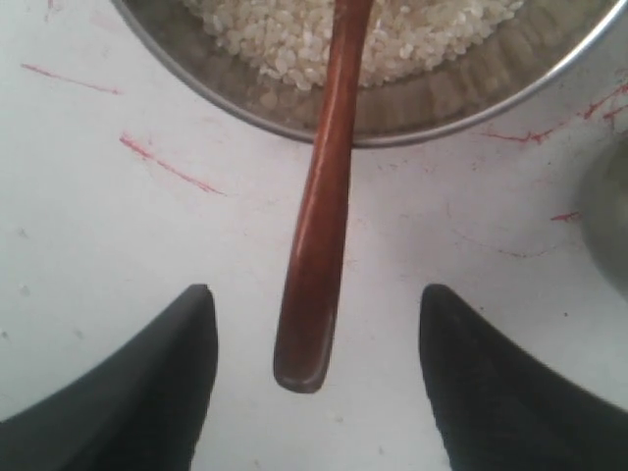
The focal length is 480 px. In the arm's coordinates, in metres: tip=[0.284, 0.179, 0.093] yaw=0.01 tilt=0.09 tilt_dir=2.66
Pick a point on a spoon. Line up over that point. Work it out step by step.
Spoon: pixel (316, 245)
Where the gripper would land: (320, 330)
Error right in the image ~ -0.002 m
Error up in the image ~ 0.023 m
Image right, in the arm's axes = (cos(yaw), sin(yaw)) = (cos(0.01), sin(0.01)) = (1.000, 0.010)
Image up, in the arm's axes = (-sin(yaw), cos(yaw)) = (-0.010, 1.000)
Move = error right * image right + error up * image up = -0.002 * (1.000, 0.010) + 0.023 * (-0.010, 1.000) = (-0.002, 0.023) m
Goal = tip + move = (0.284, 0.179) + (-0.002, 0.023) = (0.282, 0.202) m
Length of the move = sqrt((-0.002)**2 + 0.023**2) = 0.023 m
Lined up already (within 0.02 m)? 0.023 >= 0.02, so no
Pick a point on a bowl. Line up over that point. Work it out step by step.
Bowl: pixel (392, 128)
Where the gripper would land: (320, 330)
Error right in the image ~ 0.018 m
Error up in the image ~ 0.051 m
Image right, in the arm's axes = (cos(yaw), sin(yaw)) = (cos(0.01), sin(0.01)) = (1.000, 0.010)
Image up, in the arm's axes = (-sin(yaw), cos(yaw)) = (-0.010, 1.000)
Move = error right * image right + error up * image up = 0.018 * (1.000, 0.010) + 0.051 * (-0.010, 1.000) = (0.017, 0.051) m
Goal = tip + move = (0.284, 0.179) + (0.017, 0.051) = (0.301, 0.230) m
Length of the move = sqrt(0.017**2 + 0.051**2) = 0.054 m
Lined up already (within 0.02 m)? 0.054 >= 0.02, so no
